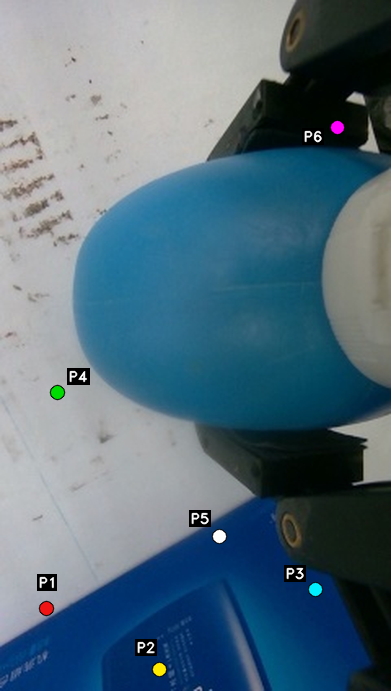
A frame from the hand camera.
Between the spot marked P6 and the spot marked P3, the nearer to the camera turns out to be the spot marked P6.
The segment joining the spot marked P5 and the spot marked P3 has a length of 7 cm.
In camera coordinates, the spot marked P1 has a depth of 21 cm.
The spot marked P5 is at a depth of 22 cm.
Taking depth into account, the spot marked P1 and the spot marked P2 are 9 cm apart.
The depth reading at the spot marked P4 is 20 cm.
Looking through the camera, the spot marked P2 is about 15 cm away.
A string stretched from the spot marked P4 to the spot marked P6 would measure 18 cm.
